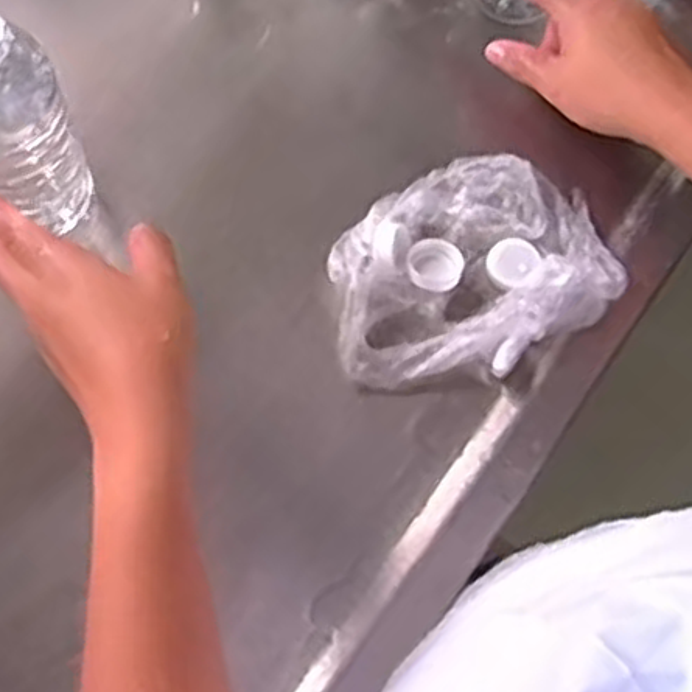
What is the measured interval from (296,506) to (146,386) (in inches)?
6.53

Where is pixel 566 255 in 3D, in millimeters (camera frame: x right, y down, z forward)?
(128, -55, 580)

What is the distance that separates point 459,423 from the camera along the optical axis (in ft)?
1.840

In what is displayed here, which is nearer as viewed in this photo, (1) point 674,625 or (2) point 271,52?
(1) point 674,625

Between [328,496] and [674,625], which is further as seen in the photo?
[328,496]

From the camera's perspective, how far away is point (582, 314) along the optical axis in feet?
1.878

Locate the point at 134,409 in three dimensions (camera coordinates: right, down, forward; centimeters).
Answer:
(-9.0, 2.7, 40.2)

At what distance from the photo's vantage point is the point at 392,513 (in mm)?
548

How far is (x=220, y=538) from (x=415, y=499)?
0.110 m

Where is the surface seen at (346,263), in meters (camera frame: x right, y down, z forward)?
(-0.001, -0.048, 0.553)

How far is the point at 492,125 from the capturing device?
0.604 meters

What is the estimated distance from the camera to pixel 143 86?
0.602 metres

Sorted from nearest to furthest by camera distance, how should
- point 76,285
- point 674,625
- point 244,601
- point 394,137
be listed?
point 674,625, point 76,285, point 244,601, point 394,137

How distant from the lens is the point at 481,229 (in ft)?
1.904

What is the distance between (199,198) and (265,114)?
0.248 feet

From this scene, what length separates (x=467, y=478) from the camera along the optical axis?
0.550 metres

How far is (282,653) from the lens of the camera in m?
0.523

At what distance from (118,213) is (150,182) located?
0.027 meters

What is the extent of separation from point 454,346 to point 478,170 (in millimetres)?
109

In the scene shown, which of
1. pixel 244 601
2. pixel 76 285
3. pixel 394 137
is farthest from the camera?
pixel 394 137

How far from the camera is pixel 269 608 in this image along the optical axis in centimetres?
53.0

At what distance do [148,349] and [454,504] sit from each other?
216 mm

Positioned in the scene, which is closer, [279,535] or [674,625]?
[674,625]
